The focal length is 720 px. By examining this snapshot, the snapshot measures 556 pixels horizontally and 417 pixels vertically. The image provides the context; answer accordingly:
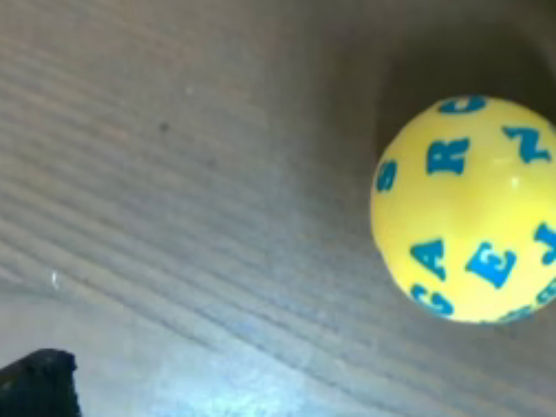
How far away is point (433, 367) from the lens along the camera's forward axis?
244mm

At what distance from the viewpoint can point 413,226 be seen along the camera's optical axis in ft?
0.62

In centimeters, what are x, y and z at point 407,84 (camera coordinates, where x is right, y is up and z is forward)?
(4.5, 4.3, 24.5)

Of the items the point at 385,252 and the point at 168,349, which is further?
the point at 168,349

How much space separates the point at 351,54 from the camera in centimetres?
24.8

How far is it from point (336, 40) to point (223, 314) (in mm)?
101

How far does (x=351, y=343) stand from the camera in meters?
0.25

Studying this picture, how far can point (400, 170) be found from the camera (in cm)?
19.5

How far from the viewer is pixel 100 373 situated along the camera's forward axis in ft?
0.85

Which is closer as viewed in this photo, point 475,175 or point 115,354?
point 475,175

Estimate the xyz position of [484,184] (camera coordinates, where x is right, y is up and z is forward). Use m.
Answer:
(0.053, 0.006, 0.180)

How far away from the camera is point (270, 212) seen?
0.825 ft

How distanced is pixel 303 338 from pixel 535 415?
8.3 cm

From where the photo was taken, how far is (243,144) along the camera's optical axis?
253 mm

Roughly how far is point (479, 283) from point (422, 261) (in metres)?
0.02

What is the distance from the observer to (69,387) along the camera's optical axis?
0.11 metres

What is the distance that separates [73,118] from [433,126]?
13.0 cm

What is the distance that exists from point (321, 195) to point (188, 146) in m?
0.05

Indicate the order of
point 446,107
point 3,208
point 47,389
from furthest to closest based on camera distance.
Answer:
point 3,208 > point 446,107 > point 47,389

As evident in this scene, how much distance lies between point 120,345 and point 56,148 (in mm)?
70

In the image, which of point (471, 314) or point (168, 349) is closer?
point (471, 314)

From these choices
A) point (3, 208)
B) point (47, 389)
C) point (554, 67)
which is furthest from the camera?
point (3, 208)

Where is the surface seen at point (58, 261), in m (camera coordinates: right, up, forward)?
(-0.072, -0.017, 0.261)
